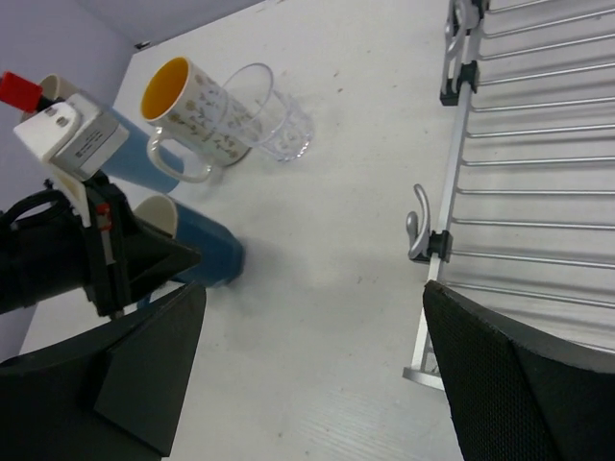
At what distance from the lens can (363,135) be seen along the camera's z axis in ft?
1.319

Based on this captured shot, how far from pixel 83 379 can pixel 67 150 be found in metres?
0.177

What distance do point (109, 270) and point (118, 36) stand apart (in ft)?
2.549

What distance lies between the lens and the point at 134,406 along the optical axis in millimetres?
97

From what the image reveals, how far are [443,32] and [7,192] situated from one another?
755 millimetres

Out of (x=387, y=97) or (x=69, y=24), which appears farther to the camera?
(x=69, y=24)

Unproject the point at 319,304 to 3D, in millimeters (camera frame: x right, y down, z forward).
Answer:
(4, 66, 365)

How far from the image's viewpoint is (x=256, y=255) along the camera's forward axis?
0.429 m

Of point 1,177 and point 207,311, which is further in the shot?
point 1,177

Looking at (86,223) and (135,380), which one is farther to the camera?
(86,223)

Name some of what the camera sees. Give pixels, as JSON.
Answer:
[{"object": "orange-inside glass mug", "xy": [192, 106]}, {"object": "clear glass", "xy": [274, 119]}]

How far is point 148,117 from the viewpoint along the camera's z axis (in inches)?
16.94

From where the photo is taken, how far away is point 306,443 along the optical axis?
32.8 centimetres

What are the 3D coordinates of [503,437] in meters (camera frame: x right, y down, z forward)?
(0.045, 0.048, 0.089)

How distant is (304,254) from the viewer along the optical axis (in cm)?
39.4

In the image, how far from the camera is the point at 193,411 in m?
0.407

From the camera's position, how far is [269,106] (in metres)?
0.372

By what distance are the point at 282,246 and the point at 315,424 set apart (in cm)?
17.9
